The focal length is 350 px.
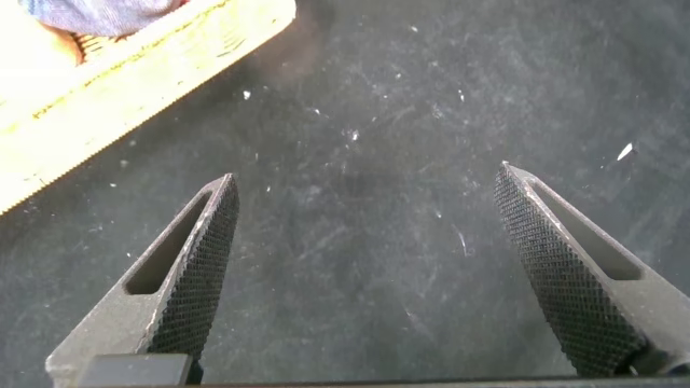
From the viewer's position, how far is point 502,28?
31.7cm

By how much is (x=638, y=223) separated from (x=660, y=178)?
0.163ft

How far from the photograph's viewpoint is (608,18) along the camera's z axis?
1.097ft

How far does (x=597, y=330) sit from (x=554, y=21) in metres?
0.35

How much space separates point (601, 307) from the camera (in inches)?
2.92

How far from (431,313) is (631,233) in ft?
0.58

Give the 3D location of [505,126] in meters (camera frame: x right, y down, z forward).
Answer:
(0.139, -0.055, 0.288)

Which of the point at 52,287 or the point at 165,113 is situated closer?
the point at 52,287

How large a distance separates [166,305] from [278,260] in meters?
0.17

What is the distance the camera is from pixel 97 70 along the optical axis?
7.79 inches

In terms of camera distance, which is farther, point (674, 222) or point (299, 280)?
point (674, 222)

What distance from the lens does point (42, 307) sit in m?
0.22

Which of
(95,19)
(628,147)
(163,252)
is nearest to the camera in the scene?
(163,252)

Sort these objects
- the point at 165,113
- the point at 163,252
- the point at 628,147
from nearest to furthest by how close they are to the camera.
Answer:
1. the point at 163,252
2. the point at 165,113
3. the point at 628,147

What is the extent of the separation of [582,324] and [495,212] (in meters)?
0.20

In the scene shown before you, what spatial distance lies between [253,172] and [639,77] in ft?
1.17

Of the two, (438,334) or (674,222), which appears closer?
(438,334)

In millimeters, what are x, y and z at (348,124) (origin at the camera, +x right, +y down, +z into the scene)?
(8, -54, 274)

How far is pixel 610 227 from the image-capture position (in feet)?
0.89

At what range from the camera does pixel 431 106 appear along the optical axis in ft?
0.94

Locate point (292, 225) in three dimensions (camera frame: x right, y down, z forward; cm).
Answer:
(-3.2, 2.3, 24.8)

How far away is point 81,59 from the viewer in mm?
255

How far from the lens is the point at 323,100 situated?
0.913 ft
